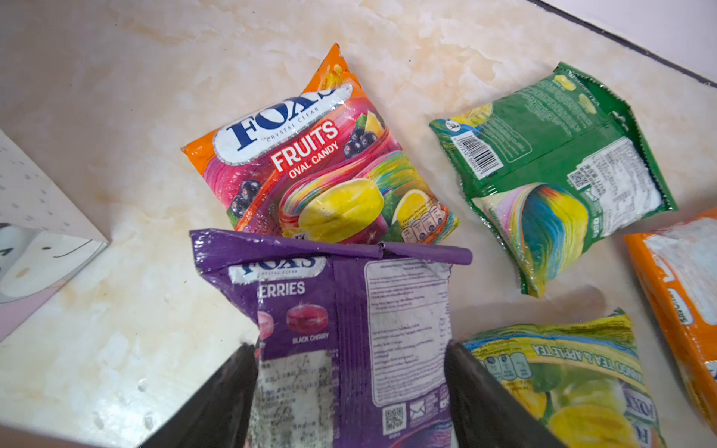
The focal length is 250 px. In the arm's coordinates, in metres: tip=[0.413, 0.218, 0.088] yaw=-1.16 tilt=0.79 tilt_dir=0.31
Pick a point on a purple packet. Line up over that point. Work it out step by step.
Purple packet: pixel (347, 307)
Going straight down, the gripper lands at: (349, 355)
Error right in the picture: about -0.001 m
Error up in the picture: about 0.017 m
Picture right, in the arm's axes = (cos(yaw), sin(yaw)) = (cos(-1.16), sin(-1.16)) = (0.399, -0.917)
Picture up, in the arm's axes = (-sin(yaw), cos(yaw)) = (0.917, 0.399)
Move = error right * picture right + error up * picture up = -0.001 * (0.399, -0.917) + 0.017 * (0.917, 0.399) = (0.015, 0.008) m
Goal = tip + move = (0.413, 0.218) + (0.015, 0.008) = (0.428, 0.226) m
Length of the move = sqrt(0.015^2 + 0.008^2) = 0.017 m
Lined up before the move (within 0.02 m)? 0.017 < 0.02, so yes
